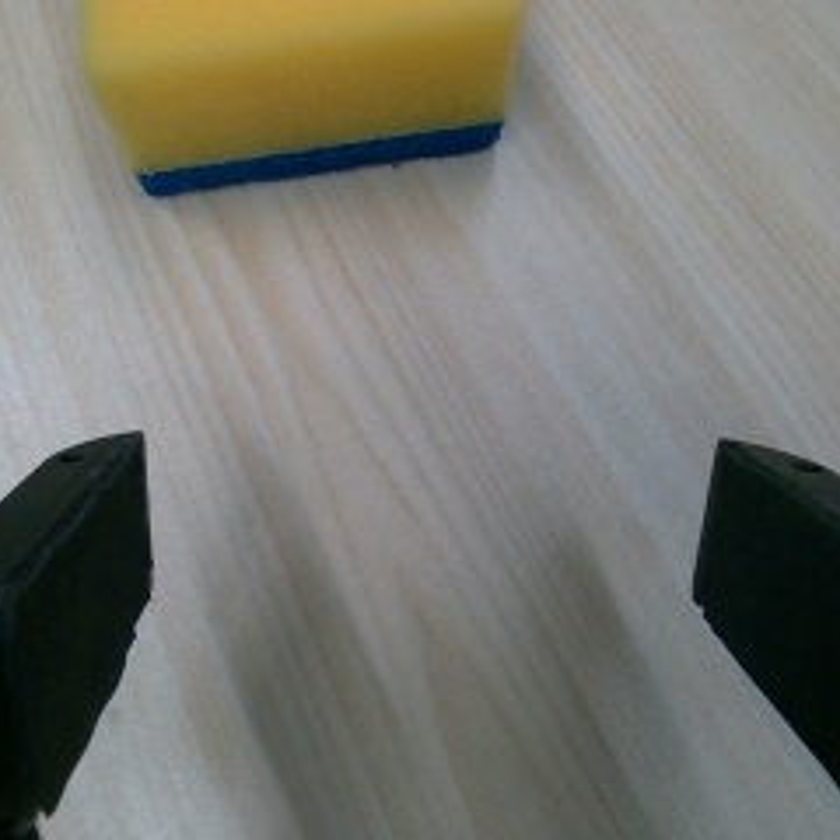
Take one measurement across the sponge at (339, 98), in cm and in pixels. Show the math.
True span ≈ 6.8 cm
Opposite edges: (99, 98), (505, 98)
Span in the image = 505 - 99 = 406 px
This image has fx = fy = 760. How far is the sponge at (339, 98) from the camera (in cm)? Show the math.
Distance from the camera = focal length · true span / span in the image = 760 · 6.8 / 406 = 12.7 cm
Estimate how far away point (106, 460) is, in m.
0.084
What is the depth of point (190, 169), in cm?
13.9
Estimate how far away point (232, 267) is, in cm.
14.1
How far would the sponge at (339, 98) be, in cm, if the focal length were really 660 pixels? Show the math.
Distance from the camera = focal length · true span / span in the image = 660 · 6.8 / 406 = 11.1 cm
